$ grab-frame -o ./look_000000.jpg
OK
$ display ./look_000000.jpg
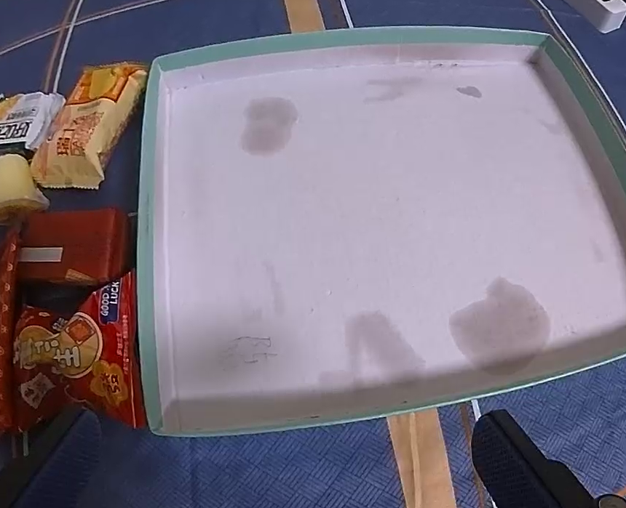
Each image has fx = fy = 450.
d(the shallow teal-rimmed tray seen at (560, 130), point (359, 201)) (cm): 16.1
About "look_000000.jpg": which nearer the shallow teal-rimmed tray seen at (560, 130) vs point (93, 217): point (93, 217)
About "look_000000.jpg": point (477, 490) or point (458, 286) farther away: point (458, 286)
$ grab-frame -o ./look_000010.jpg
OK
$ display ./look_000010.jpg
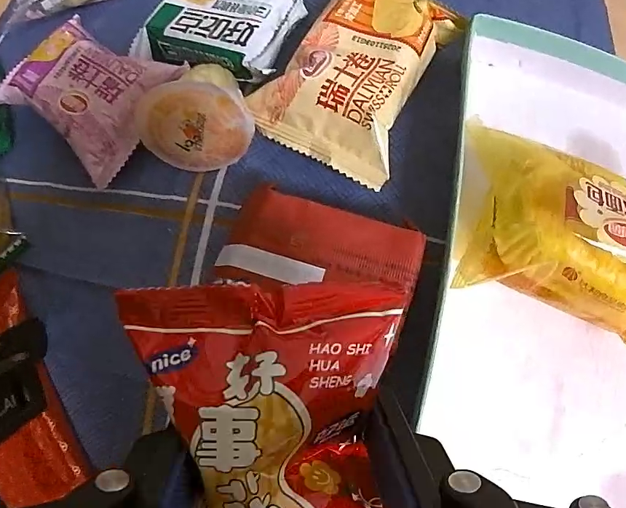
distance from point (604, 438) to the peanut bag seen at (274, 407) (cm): 14.4
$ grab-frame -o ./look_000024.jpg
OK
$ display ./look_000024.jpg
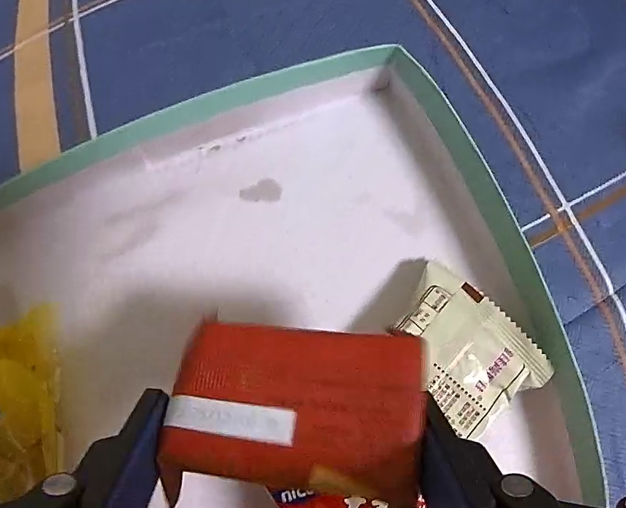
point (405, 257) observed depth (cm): 18.1
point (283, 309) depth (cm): 17.3
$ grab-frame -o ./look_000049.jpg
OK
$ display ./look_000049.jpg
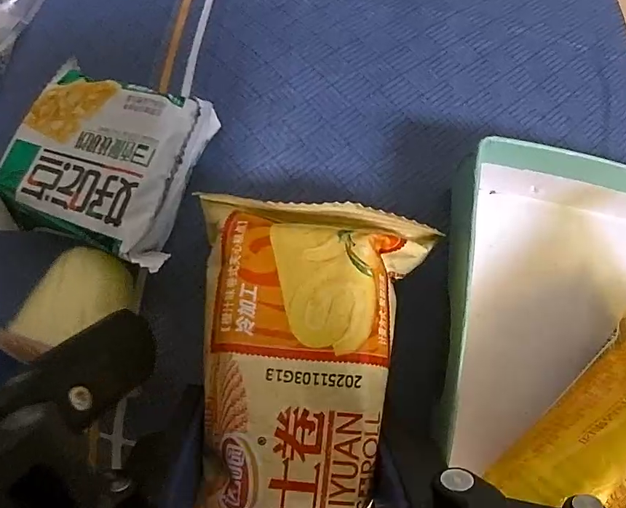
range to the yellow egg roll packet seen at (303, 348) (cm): 9.6
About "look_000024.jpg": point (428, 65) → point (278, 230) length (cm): 11.8
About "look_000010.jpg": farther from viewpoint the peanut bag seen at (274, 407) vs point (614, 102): point (614, 102)
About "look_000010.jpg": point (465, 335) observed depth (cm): 15.8
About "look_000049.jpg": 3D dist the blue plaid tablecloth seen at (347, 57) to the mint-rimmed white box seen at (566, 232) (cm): 9.7
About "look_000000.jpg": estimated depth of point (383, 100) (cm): 27.4
